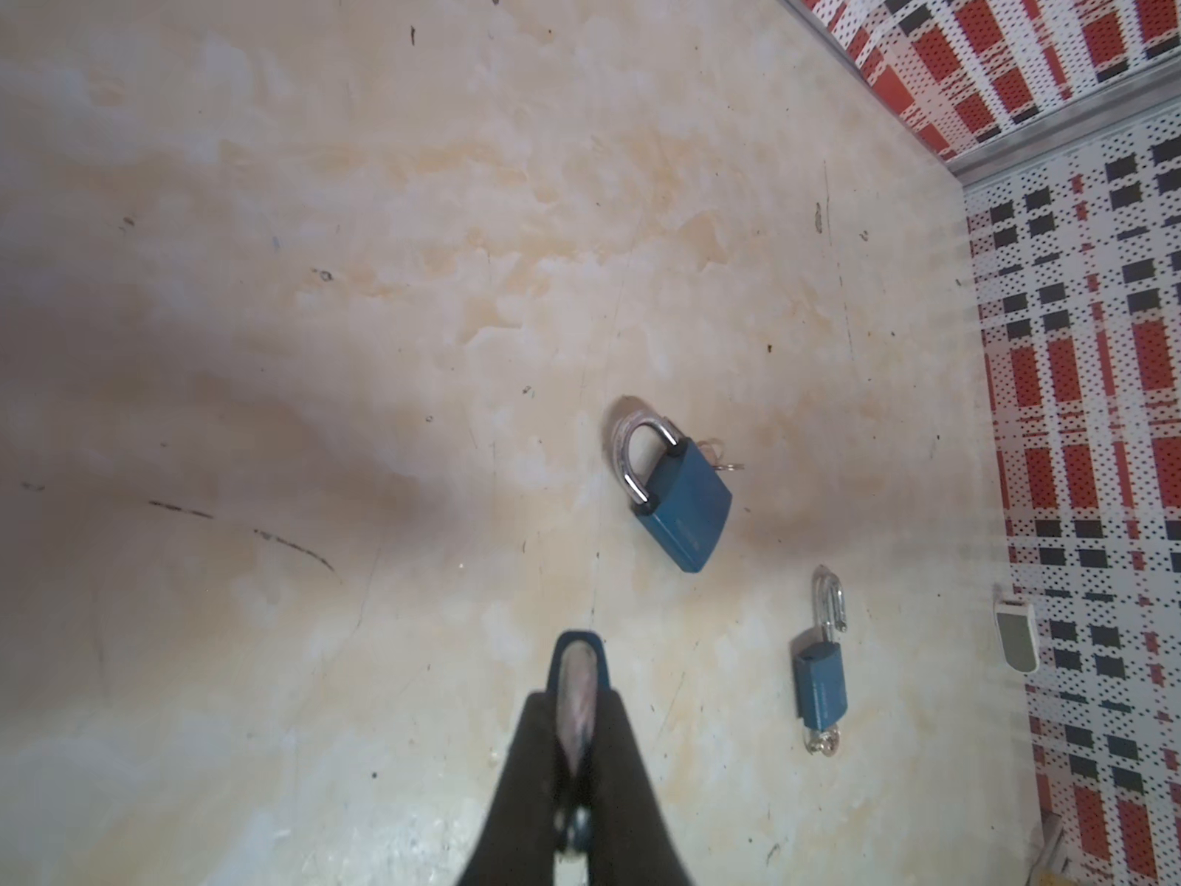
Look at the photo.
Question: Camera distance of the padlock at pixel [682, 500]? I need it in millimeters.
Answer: 219 mm from the camera.

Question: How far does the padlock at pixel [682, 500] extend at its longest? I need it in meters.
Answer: 0.069 m, roughly.

